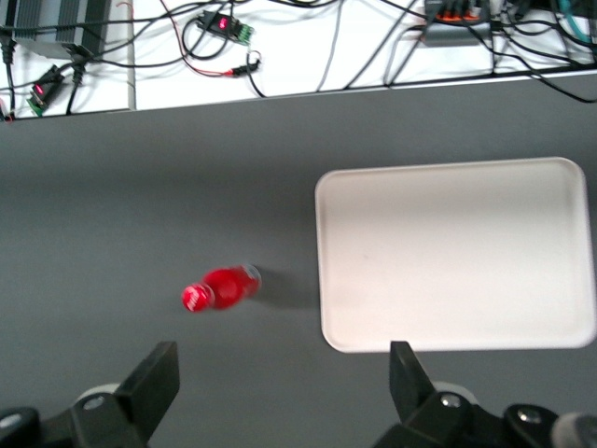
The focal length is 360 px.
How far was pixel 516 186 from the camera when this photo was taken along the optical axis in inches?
20.27

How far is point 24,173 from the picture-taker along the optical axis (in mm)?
602

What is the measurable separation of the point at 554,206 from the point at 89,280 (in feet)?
2.355

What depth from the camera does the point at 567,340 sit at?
49.5cm

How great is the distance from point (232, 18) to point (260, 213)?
327mm

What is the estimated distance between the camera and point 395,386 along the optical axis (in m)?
0.126

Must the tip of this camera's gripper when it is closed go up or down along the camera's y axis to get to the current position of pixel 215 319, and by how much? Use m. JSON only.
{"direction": "down", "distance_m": 0.093}

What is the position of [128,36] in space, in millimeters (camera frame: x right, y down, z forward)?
(-299, -322, 610)

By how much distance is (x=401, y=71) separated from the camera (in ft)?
1.804

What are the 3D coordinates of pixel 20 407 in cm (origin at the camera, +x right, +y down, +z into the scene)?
(-45.7, 29.6, 57.8)

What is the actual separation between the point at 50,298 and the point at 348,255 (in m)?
0.489

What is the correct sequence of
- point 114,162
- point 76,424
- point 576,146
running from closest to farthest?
1. point 76,424
2. point 576,146
3. point 114,162

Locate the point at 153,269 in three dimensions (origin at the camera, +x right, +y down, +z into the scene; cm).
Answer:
(-23.6, 7.1, 56.7)

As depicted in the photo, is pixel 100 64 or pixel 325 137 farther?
pixel 100 64

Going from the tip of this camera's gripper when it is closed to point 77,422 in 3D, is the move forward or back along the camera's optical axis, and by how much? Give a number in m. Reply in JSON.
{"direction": "back", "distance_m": 0.065}

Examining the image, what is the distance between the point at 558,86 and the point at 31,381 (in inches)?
36.78

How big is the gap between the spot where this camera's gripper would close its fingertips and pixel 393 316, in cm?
40.3

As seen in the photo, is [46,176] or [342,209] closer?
[342,209]

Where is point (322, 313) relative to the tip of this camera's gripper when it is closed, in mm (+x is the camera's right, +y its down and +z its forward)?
(38, 78, 378)

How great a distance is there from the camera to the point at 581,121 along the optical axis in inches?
20.16

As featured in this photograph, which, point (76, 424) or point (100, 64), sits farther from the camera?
point (100, 64)

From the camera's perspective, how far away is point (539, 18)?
1.746 feet

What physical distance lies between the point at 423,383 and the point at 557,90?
1.918 feet

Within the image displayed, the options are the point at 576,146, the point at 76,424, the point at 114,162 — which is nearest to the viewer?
the point at 76,424

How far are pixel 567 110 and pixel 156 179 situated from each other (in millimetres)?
629

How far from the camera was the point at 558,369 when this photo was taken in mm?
494

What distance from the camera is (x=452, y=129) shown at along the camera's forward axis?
0.531 m
